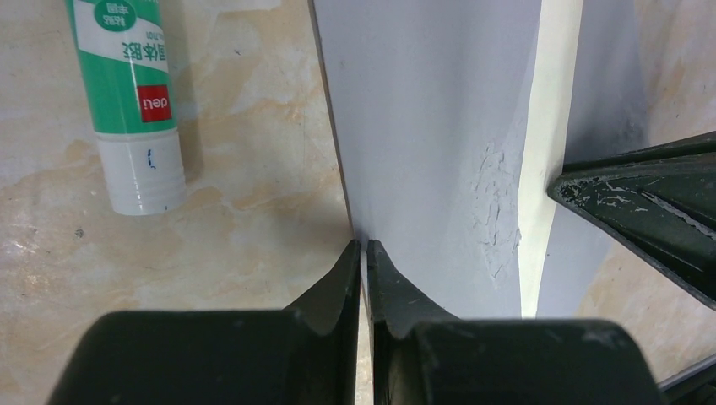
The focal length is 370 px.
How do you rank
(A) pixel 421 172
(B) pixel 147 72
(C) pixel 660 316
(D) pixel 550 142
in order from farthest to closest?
1. (C) pixel 660 316
2. (D) pixel 550 142
3. (A) pixel 421 172
4. (B) pixel 147 72

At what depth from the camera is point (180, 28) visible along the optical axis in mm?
103

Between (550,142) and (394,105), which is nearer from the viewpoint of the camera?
(394,105)

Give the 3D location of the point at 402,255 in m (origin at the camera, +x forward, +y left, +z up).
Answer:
(0.165, -0.017, -0.024)

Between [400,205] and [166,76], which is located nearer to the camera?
[166,76]

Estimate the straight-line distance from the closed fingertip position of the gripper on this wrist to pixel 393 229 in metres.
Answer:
0.02

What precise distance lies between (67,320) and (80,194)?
0.04 metres

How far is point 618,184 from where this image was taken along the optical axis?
15.7 centimetres

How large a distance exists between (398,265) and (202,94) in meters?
0.10

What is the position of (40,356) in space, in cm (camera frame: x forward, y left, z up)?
(12.0, 10.7, -5.1)

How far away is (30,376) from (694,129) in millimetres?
345

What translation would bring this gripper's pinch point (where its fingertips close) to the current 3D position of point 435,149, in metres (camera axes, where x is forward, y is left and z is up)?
(0.002, -0.030, 0.041)

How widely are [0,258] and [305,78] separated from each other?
0.346ft

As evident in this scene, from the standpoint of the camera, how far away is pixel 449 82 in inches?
5.64

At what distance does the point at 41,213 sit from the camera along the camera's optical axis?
0.11m

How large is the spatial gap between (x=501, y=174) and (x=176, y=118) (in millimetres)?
136

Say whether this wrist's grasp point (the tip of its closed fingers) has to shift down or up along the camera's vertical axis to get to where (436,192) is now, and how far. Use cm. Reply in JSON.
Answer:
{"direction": "up", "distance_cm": 2.4}

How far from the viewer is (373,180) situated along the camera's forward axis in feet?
0.48

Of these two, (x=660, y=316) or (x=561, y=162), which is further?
(x=660, y=316)

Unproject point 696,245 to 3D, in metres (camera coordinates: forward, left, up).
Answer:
(0.147, -0.135, -0.018)

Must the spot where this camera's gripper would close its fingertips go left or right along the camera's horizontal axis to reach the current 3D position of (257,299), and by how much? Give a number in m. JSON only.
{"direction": "left", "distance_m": 0.042}

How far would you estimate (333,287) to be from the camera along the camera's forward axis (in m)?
0.10

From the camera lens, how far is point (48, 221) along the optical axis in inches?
4.21

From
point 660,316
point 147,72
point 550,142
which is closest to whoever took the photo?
point 147,72

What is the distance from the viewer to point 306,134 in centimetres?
12.9

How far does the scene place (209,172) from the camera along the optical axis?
0.395ft

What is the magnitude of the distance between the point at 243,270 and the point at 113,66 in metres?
0.08
